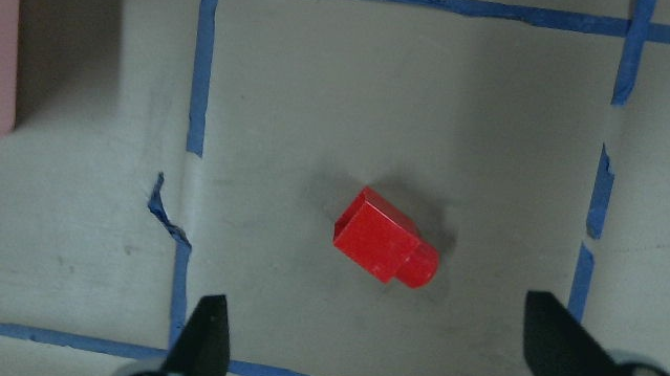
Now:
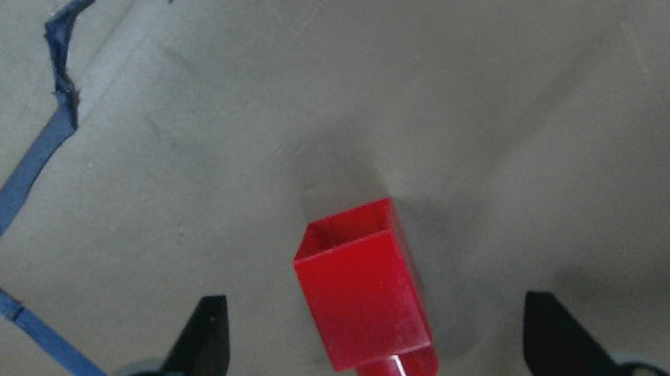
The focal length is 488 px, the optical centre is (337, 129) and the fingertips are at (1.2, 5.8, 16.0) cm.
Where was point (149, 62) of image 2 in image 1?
[208, 192]
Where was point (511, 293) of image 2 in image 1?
[458, 194]
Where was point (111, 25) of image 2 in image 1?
[179, 186]
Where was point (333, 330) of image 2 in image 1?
[370, 264]
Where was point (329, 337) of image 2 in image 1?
[371, 269]
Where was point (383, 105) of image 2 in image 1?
[333, 143]
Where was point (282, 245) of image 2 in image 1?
[327, 241]
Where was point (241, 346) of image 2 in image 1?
[342, 307]
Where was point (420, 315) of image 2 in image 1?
[406, 232]
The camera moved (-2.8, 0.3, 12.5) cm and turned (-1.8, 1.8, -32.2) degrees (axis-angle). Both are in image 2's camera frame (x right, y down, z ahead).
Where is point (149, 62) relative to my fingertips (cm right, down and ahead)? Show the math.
Same point in image 1: (208, 192)
Lens distortion: small
With the camera's turn undone = (208, 192) rotated by (1.8, -1.8, 32.2) degrees = (183, 95)
Disparity in x = 183 - 149 = 34 px
Pixels from centre = 183 - 337 = -154 px
Depth = (focal length * move right - pixels from centre * move ahead) / disparity = (488 * (-2.8) - (-154) * 12.5) / 34 = (-1366.4 - (-1925)) / 34 = 558.6 / 34 = 16.4 cm
Right of the camera = (x - centre x) * depth / focal length = (149 - 337) * 16.4 / 488 = -6.3 cm
Down from the camera = (y - centre y) * depth / focal length = (62 - 129) * 16.4 / 488 = -2.3 cm
Offset = (right, down, depth) - fingertips = (-6.3, -2.3, 16.4) - (1.2, 5.8, 16.0) = (-7.5, -8.1, 0.4) cm
Between the fingers? no
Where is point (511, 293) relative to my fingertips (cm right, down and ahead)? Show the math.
Same point in image 1: (458, 194)
Lens distortion: small
With the camera's turn undone = (458, 194) rotated by (1.8, -1.8, 32.2) degrees = (394, 229)
Disparity in x = 394 - 511 = -117 px
Pixels from centre = 394 - 337 = 57 px
Depth = (focal length * move right - pixels from centre * move ahead) / disparity = (488 * (-2.8) - 57 * 12.5) / (-117) = (-1366.4 - 712.5) / (-117) = -2078.9 / (-117) = 17.8 cm
Right of the camera = (x - centre x) * depth / focal length = (511 - 337) * 17.8 / 488 = 6.3 cm
Down from the camera = (y - centre y) * depth / focal length = (293 - 129) * 17.8 / 488 = 6.0 cm
Offset = (right, down, depth) - fingertips = (6.3, 6.0, 17.8) - (1.2, 5.8, 16.0) = (5.1, 0.2, 1.8) cm
Between the fingers? no
